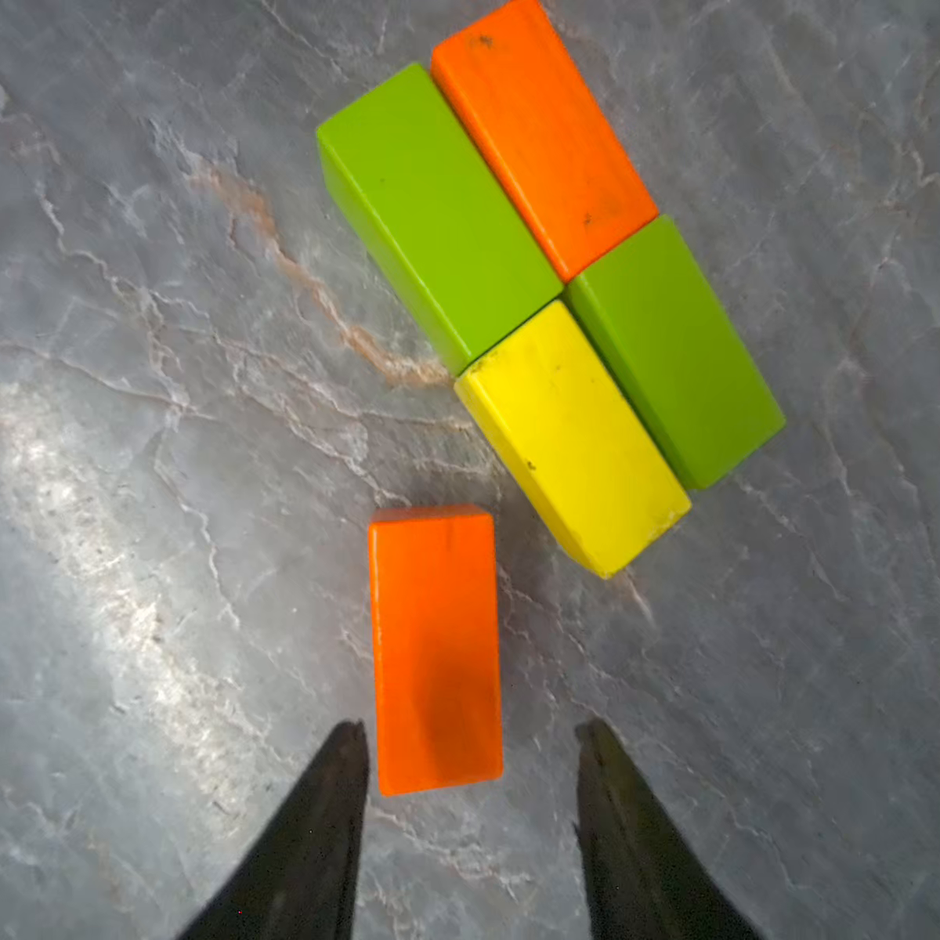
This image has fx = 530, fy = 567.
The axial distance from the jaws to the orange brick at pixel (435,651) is 3.0 centimeters.
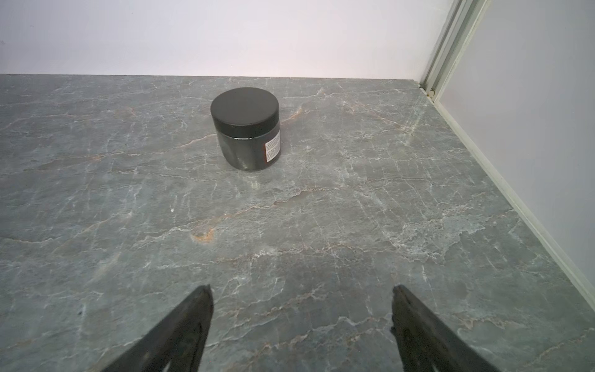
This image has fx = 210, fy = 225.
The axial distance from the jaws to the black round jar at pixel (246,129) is 13.3 centimeters.
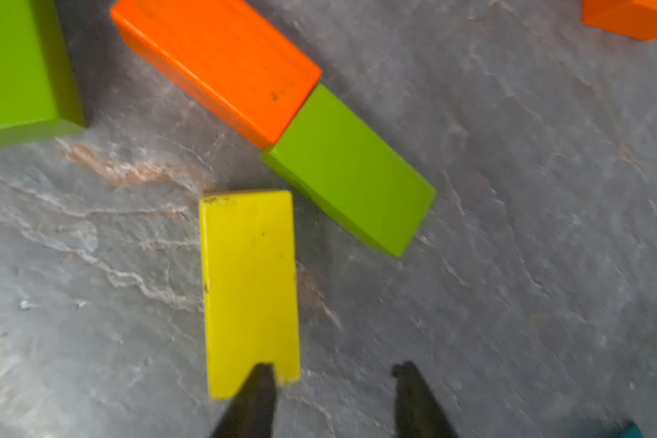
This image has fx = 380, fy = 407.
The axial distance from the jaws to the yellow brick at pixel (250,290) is 2.9 centimeters.
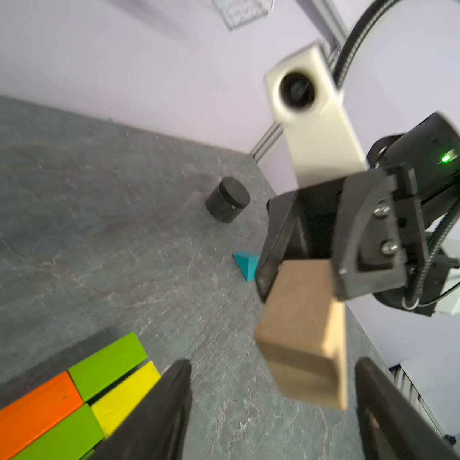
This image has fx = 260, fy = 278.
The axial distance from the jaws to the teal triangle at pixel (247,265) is 32.9 centimeters.
